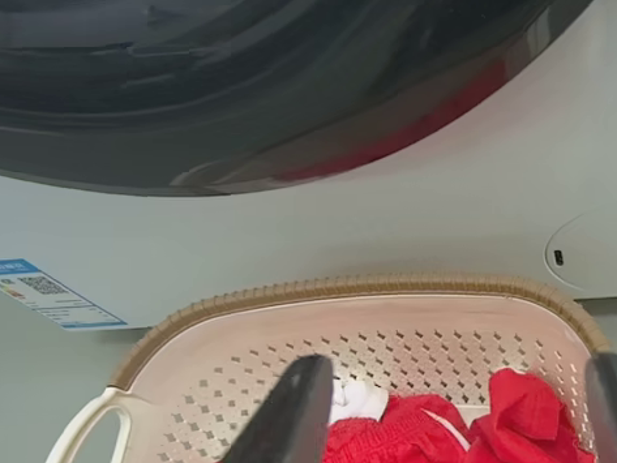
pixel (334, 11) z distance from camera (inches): 10.3
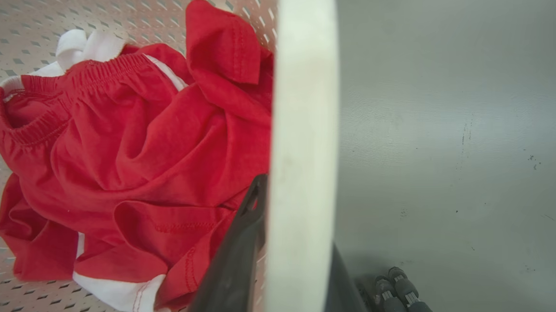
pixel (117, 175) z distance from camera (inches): 5.9
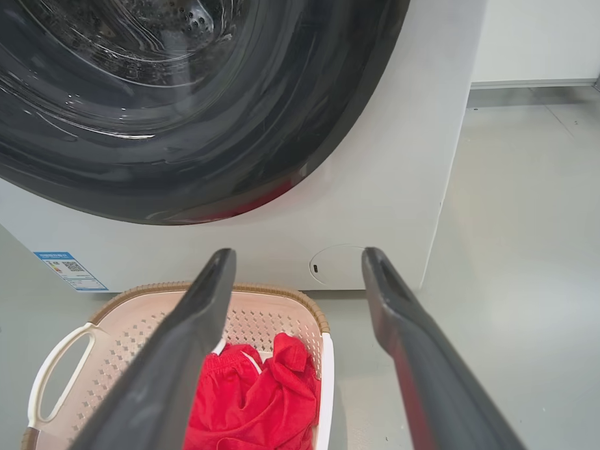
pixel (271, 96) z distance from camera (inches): 10.5
